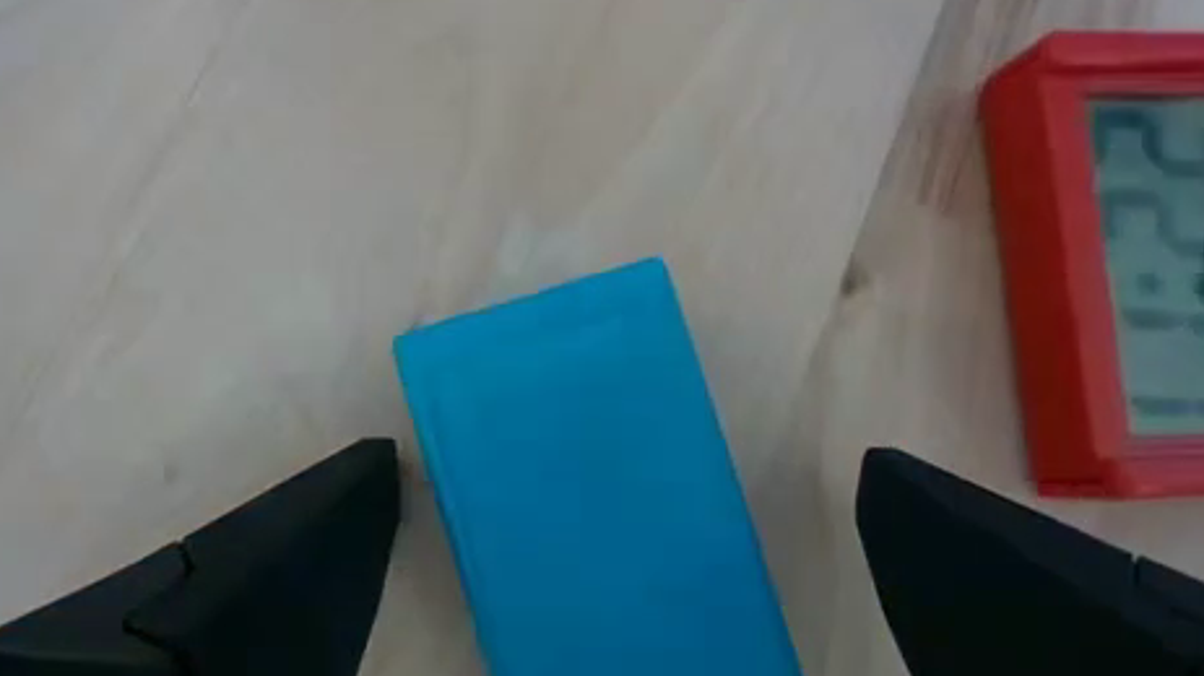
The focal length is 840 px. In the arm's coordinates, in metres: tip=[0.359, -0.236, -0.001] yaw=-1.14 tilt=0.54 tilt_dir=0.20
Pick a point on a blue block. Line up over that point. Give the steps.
Blue block: pixel (612, 518)
Going straight down, the gripper lands at: (623, 479)
Error right in the image: about -0.005 m
Error up in the image: about -0.004 m
Image right, in the arm's axes = (cos(yaw), sin(yaw)) = (cos(-1.14), sin(-1.14)) = (0.418, -0.909)
Image up, in the arm's axes = (-sin(yaw), cos(yaw)) = (0.909, 0.418)
Move = error right * image right + error up * image up = -0.005 * (0.418, -0.909) + (-0.004) * (0.909, 0.418) = (-0.006, 0.003) m
Goal = tip + move = (0.359, -0.236) + (-0.006, 0.003) = (0.353, -0.233) m
Length of the move = sqrt((-0.006)^2 + 0.003^2) = 0.007 m
Lined up already (within 0.02 m)? 0.007 < 0.02, so yes
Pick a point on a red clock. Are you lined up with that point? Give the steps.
Red clock: pixel (1158, 261)
Going straight down, the gripper lands at: (623, 479)
Error right in the image: about 0.069 m
Error up in the image: about 0.028 m
Image right, in the arm's axes = (cos(yaw), sin(yaw)) = (cos(-1.14), sin(-1.14)) = (0.418, -0.909)
Image up, in the arm's axes = (-sin(yaw), cos(yaw)) = (0.909, 0.418)
Move = error right * image right + error up * image up = 0.069 * (0.418, -0.909) + 0.028 * (0.909, 0.418) = (0.054, -0.051) m
Goal = tip + move = (0.359, -0.236) + (0.054, -0.051) = (0.413, -0.287) m
Length of the move = sqrt(0.054^2 + (-0.051)^2) = 0.074 m
Lined up (within 0.02 m)? 0.074 >= 0.02, so no
